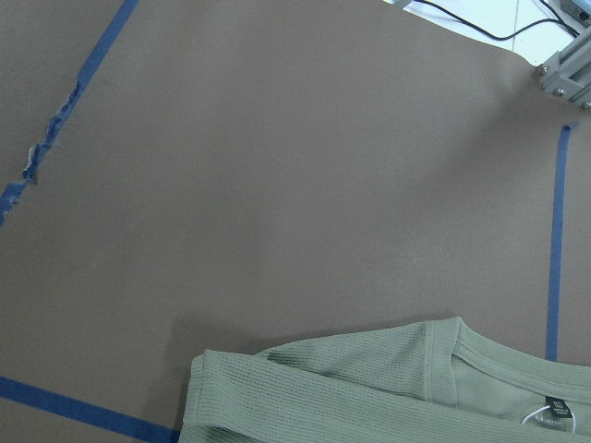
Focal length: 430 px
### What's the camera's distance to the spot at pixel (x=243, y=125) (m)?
~0.328 metres

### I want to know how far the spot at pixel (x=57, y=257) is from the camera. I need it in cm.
~26.6 centimetres

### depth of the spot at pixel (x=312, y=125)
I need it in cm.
~34.2 centimetres

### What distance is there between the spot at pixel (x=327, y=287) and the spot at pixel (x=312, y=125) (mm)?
~130 millimetres

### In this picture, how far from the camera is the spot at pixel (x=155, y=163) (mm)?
~301 millimetres

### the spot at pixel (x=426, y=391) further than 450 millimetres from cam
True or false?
false

